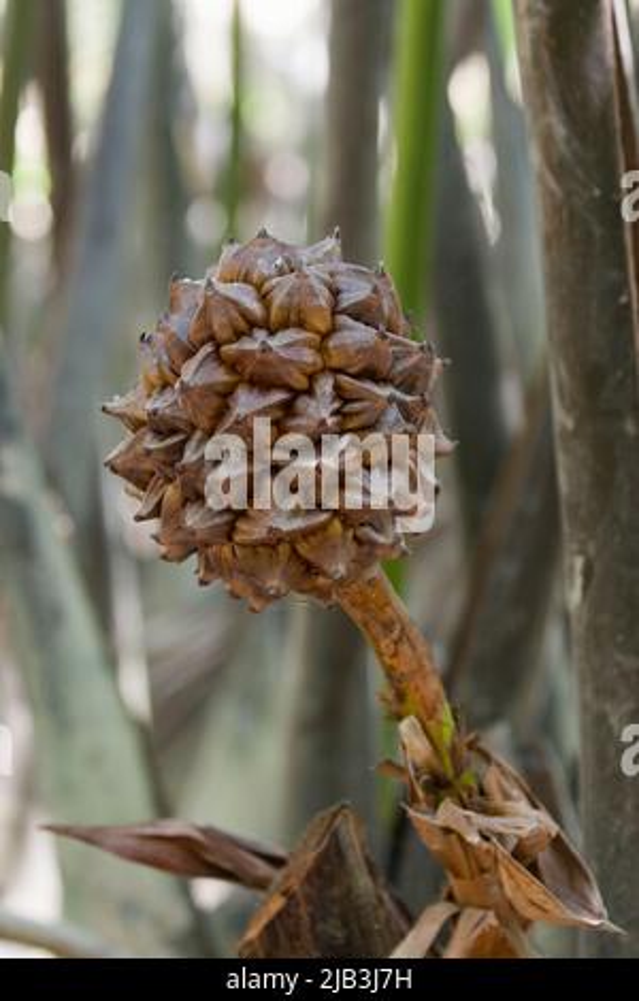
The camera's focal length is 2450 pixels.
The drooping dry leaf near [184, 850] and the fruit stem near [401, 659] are 1.2 feet apart.
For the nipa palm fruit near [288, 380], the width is 0.8 feet.
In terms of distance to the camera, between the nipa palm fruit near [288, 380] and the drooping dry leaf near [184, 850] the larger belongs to the drooping dry leaf.
